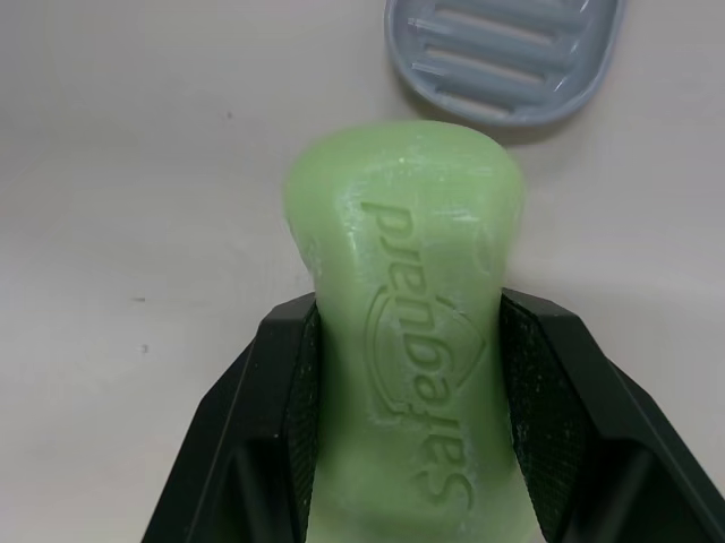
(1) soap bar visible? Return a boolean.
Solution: True
